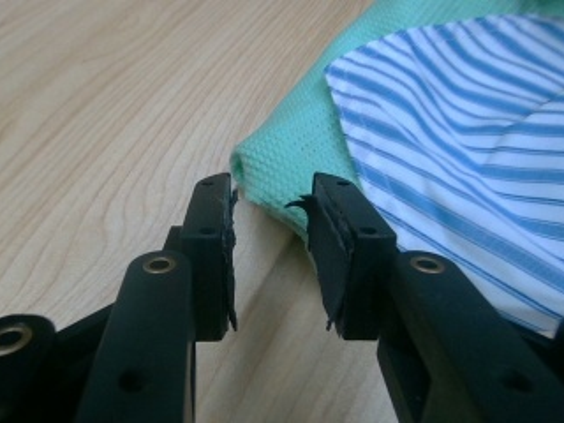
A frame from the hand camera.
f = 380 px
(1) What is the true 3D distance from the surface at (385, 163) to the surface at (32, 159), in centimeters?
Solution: 14.0 centimeters
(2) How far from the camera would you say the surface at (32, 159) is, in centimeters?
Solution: Roughly 15.1 centimeters.
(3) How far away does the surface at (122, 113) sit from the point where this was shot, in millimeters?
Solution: Close to 164 millimeters.
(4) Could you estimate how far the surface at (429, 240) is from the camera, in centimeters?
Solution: Estimated at 10.5 centimeters.
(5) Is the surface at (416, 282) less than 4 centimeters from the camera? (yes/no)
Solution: no
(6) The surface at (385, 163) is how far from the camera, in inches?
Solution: Roughly 4.6 inches.
